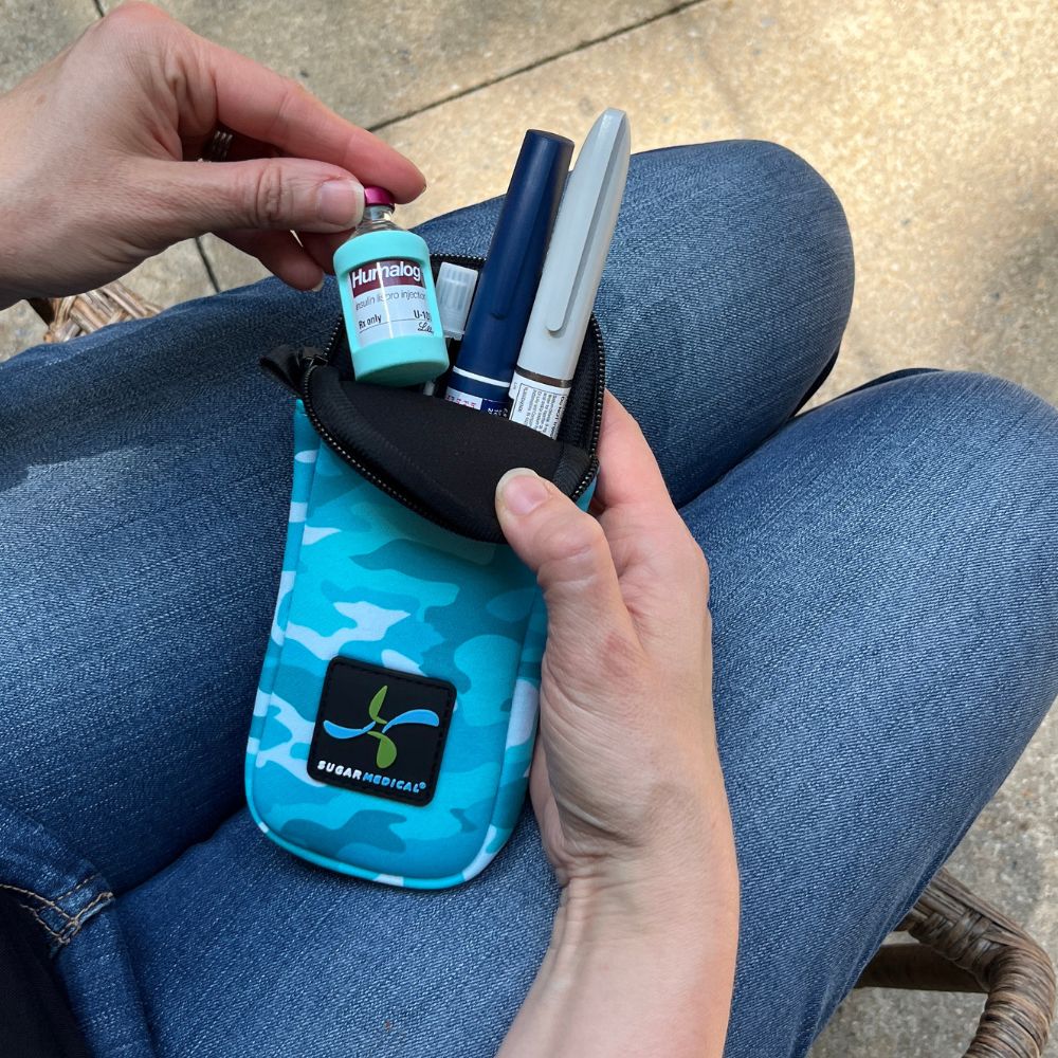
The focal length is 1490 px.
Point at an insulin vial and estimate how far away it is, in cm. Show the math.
Position in the image: (389, 299)
Edges: (368, 187), (404, 384)
Apparent size = sqrt((404 - 368)^2 + (384 - 187)^2) = 200 px
True size: about 5.5 cm
Depth = focal length * true size / apparent size = 1490 * 5.5 / 200 = 41.0 cm
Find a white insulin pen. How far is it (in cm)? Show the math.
Position in the image: (572, 276)
Edges: (531, 425), (617, 111)
Apparent size = sqrt((617 - 531)^2 + (425 - 111)^2) = 326 px
True size: about 9.1 cm
Depth = focal length * true size / apparent size = 1490 * 9.1 / 326 = 41.6 cm
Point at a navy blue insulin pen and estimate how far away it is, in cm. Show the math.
Position in the image: (510, 275)
Edges: (472, 406), (552, 133)
Apparent size = sqrt((552 - 472)^2 + (406 - 133)^2) = 284 px
True size: about 8.0 cm
Depth = focal length * true size / apparent size = 1490 * 8.0 / 284 = 42.0 cm
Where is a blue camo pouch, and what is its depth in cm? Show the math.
Position in the image: (402, 625)
Edges: (377, 879), (449, 257)
Apparent size = sqrt((449 - 377)^2 + (879 - 257)^2) = 626 px
True size: about 18.1 cm
Depth = focal length * true size / apparent size = 1490 * 18.1 / 626 = 43.1 cm
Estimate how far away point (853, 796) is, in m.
0.443
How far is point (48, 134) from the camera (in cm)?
44.7
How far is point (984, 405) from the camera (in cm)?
49.2
